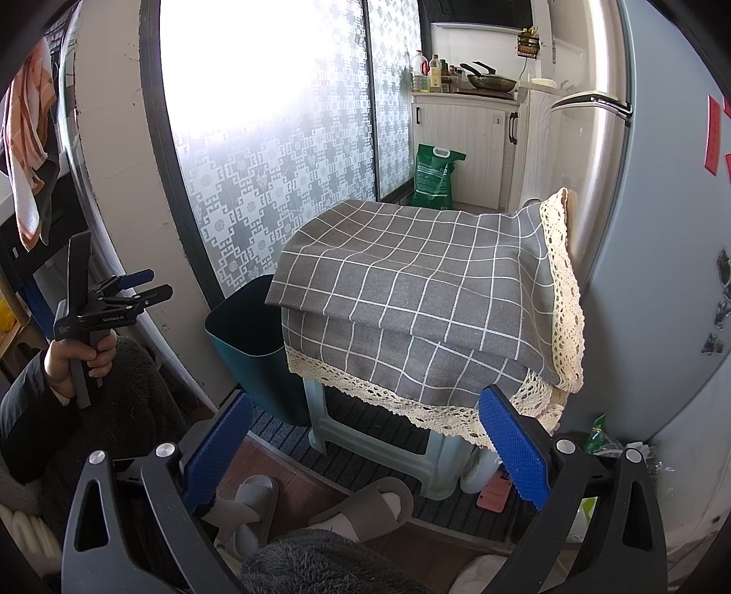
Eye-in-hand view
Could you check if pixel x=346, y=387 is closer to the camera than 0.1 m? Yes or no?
no
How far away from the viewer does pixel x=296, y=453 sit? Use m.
roughly 0.579 m
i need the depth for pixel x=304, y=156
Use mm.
roughly 771 mm
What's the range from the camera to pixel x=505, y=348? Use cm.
roughly 21.6 cm
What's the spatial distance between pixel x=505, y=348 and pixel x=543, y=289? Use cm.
roughly 13.4 cm
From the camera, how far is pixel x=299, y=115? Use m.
roughly 0.680 m
